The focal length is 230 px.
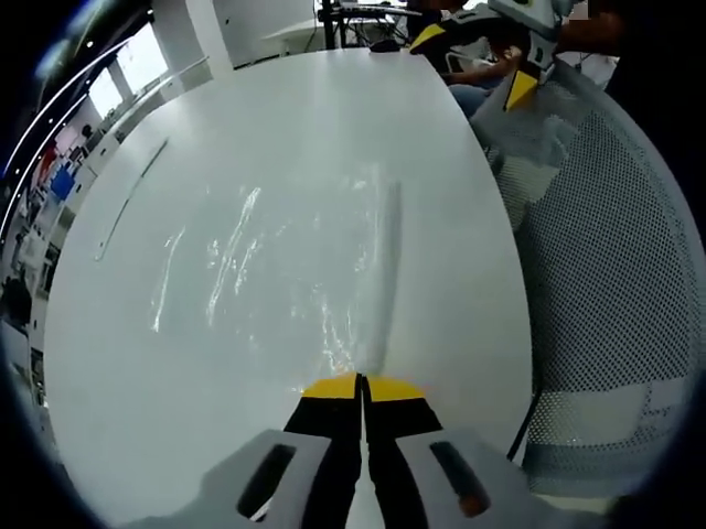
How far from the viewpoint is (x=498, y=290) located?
0.16 meters

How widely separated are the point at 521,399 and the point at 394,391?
12.2 cm

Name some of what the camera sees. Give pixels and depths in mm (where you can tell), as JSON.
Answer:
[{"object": "grey mesh chair", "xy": [618, 243]}, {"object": "clear plastic zip bag", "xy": [276, 265]}, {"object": "white table", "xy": [276, 99], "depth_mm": 318}]

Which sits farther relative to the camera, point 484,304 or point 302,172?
point 302,172

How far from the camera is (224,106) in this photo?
34.8cm

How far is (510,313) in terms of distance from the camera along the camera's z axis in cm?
14.8

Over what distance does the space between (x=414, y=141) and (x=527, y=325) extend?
0.722 ft

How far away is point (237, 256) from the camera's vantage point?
0.605ft

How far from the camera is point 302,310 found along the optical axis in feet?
0.53

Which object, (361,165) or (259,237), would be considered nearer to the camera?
(259,237)

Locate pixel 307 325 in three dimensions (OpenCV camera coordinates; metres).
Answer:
(-0.036, 0.043, 0.157)

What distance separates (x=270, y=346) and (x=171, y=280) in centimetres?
13.6

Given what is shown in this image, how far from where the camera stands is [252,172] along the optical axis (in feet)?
0.76

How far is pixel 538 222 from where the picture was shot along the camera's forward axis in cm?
17.7

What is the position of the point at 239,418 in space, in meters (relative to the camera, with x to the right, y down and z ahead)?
(-0.087, 0.114, 0.127)

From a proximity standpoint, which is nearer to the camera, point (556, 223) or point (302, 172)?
point (556, 223)

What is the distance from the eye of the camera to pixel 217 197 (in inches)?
8.63

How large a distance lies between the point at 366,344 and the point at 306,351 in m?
0.04
